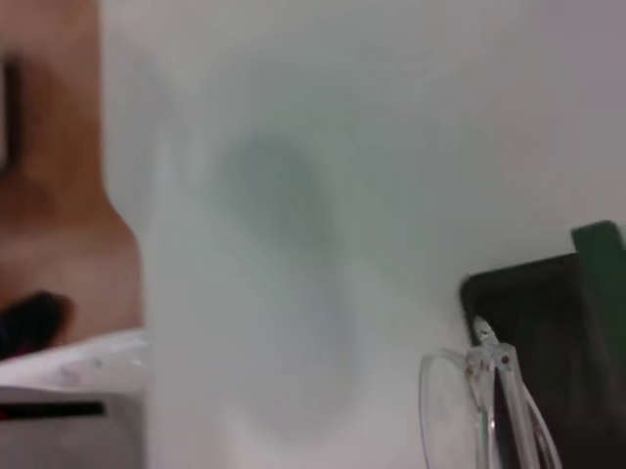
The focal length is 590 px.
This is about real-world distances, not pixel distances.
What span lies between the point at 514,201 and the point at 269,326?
0.154m

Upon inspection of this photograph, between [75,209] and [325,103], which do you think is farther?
[75,209]

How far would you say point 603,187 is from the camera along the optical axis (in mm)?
317

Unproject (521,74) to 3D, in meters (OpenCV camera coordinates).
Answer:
(0.116, -0.093, 0.343)

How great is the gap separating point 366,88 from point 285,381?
0.597 feet

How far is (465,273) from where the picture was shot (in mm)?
323

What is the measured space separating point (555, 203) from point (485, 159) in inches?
1.75

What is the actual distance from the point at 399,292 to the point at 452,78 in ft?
0.432

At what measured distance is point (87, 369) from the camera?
14.22 inches

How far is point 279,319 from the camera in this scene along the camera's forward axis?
1.121ft

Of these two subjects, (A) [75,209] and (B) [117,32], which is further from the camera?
(A) [75,209]

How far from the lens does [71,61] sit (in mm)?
1255

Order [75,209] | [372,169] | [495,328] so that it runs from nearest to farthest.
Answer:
[495,328]
[372,169]
[75,209]

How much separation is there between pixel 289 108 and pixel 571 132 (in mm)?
166

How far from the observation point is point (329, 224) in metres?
0.349

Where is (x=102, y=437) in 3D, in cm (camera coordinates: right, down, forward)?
(-12.7, 11.7, 34.8)

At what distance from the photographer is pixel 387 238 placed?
0.338m

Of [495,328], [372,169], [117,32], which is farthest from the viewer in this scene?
[117,32]

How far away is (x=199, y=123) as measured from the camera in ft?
1.270

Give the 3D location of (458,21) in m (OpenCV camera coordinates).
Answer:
(0.083, -0.131, 0.360)

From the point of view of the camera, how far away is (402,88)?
359 mm

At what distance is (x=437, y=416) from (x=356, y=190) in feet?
0.440

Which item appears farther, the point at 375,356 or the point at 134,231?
the point at 134,231
